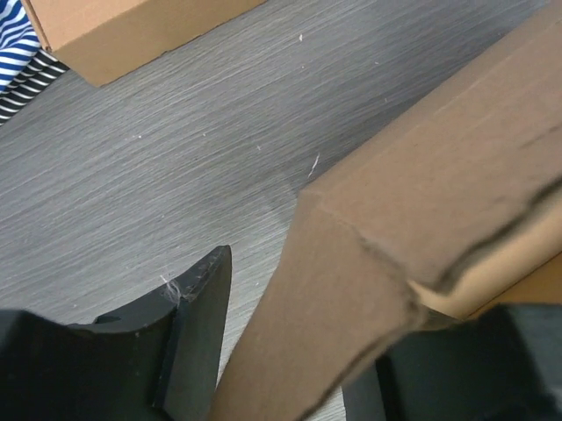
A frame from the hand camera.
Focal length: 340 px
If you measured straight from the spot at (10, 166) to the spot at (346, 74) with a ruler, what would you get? 35.5 cm.
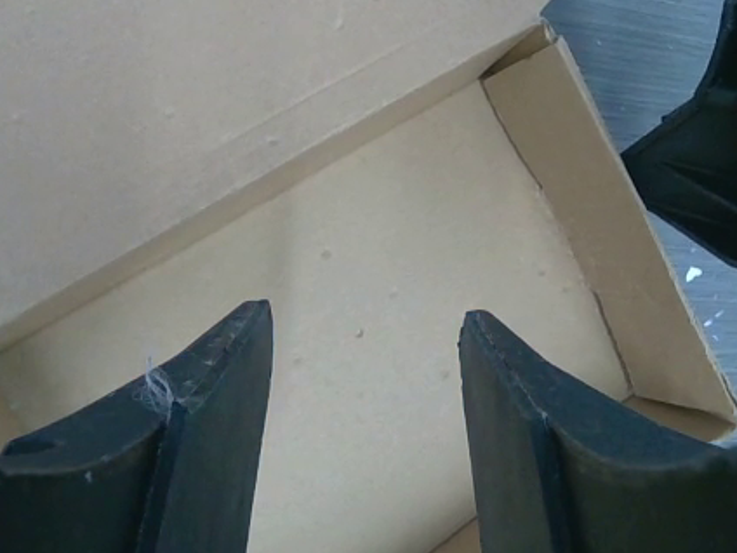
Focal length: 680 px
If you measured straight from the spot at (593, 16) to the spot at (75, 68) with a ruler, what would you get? 24.7 cm.
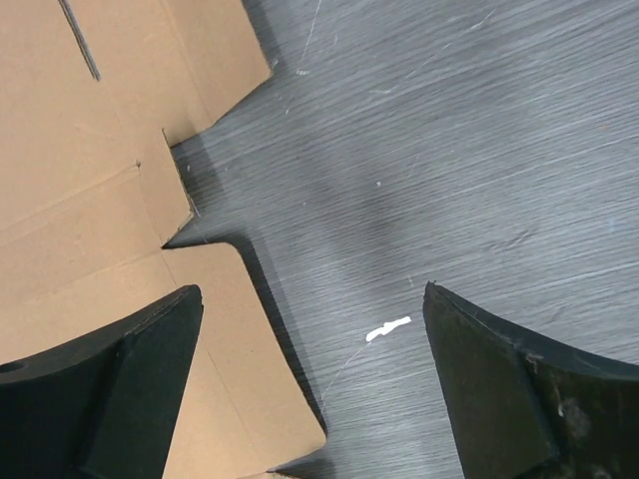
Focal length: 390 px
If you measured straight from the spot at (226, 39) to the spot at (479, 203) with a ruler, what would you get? 18.1 cm.
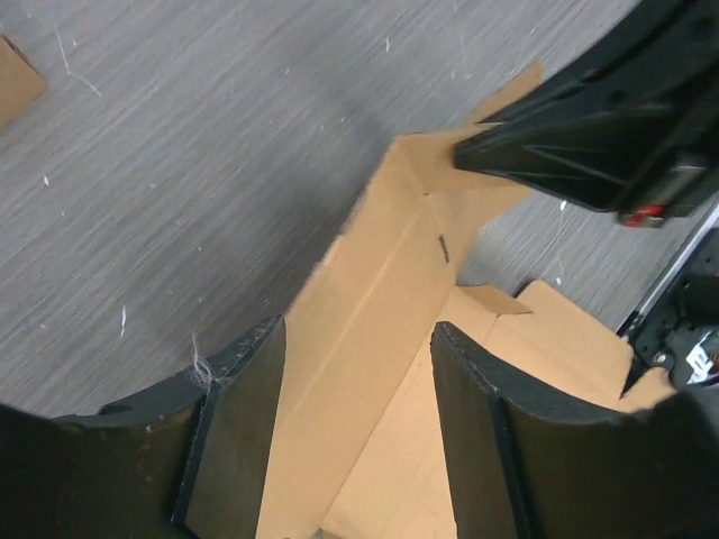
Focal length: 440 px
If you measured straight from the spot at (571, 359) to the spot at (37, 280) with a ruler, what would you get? 50.3 cm.
